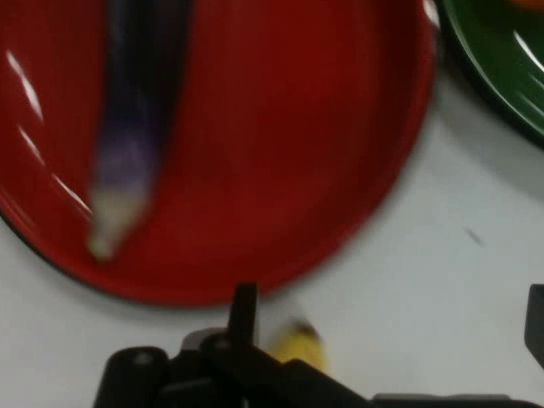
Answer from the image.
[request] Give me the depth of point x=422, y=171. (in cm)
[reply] Around 30.9 centimeters.
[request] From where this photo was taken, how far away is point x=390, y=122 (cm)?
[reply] Around 29.2 centimeters.
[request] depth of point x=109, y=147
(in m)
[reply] Around 0.308 meters.
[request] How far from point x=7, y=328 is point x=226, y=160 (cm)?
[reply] Around 16.1 centimeters.
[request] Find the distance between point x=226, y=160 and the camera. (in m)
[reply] Around 0.320 meters.
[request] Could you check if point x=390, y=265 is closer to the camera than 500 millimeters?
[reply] Yes.
